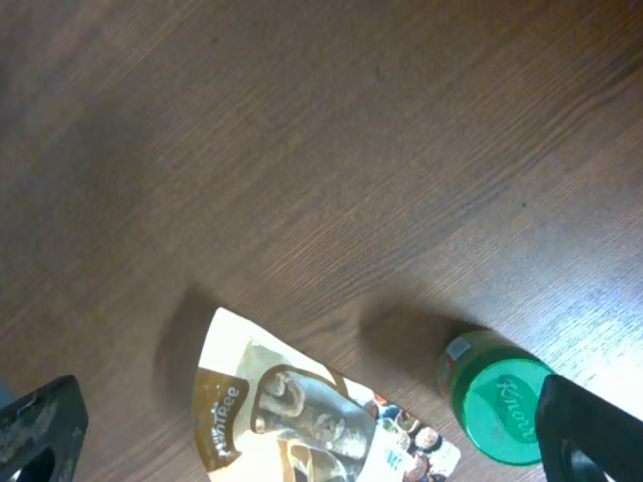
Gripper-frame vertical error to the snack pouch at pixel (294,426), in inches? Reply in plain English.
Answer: The up/down offset of the snack pouch at pixel (294,426) from the tool axis, in the end effector's frame, is 7.2 in down.
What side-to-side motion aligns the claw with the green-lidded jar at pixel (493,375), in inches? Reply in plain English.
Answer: The left/right gap between the gripper fingers and the green-lidded jar at pixel (493,375) measures 4.2 in right.
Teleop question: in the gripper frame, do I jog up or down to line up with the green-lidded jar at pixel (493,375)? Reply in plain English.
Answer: In the gripper's frame, pointing straight at the green-lidded jar at pixel (493,375) requires the gripper to move down.
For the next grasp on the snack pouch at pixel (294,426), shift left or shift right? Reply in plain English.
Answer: To grasp the snack pouch at pixel (294,426), the jaws have to slide left.
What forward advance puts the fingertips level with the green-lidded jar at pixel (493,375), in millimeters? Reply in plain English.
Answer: Depth-wise, along the approach, the green-lidded jar at pixel (493,375) lies in front of the fingers by 130 mm.
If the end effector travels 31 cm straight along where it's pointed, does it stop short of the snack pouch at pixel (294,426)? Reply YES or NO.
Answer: NO
